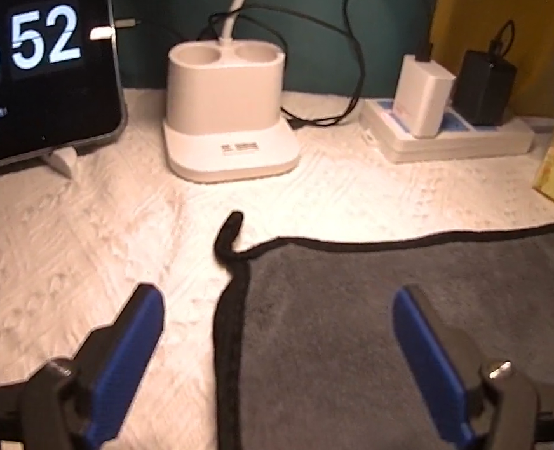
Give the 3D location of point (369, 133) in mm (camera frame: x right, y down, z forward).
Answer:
(84, -83, 340)

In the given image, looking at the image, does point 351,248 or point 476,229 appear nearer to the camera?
point 351,248

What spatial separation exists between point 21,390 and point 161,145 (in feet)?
0.83

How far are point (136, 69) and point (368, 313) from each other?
0.952 feet

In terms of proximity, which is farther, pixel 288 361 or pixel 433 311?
pixel 288 361

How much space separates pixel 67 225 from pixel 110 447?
142 mm

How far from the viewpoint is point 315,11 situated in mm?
293

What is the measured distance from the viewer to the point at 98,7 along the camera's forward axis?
9.50 inches

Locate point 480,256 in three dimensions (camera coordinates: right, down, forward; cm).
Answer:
(13.4, 2.3, 23.2)

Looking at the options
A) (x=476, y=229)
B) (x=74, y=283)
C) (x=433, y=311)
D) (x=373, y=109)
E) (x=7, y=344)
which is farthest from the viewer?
(x=373, y=109)

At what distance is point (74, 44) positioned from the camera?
0.791ft

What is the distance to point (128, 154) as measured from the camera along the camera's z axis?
280mm

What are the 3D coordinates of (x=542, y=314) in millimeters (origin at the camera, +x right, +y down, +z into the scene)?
(166, 60, 199)

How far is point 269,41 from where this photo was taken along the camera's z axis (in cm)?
30.6

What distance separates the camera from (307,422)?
14.9cm

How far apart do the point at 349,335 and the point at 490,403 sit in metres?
0.12

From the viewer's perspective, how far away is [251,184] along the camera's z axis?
27.5 cm

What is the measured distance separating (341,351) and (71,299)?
0.14 meters

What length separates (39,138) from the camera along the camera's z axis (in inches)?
9.69

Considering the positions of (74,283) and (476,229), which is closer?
(74,283)

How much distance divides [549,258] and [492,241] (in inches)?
2.02

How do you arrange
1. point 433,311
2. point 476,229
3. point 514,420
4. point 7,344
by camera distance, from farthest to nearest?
point 476,229 → point 7,344 → point 433,311 → point 514,420

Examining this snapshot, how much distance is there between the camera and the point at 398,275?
215mm
